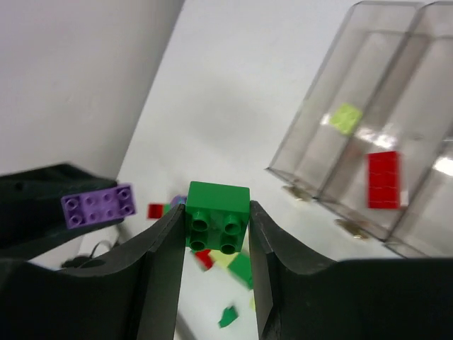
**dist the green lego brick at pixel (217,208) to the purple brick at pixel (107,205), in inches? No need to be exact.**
That's roughly 7 inches.

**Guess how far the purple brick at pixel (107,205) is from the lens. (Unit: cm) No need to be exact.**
About 27 centimetres.

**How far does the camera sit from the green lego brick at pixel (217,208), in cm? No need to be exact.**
The camera is 13 centimetres from the green lego brick at pixel (217,208).

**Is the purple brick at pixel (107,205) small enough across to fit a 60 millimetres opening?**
yes

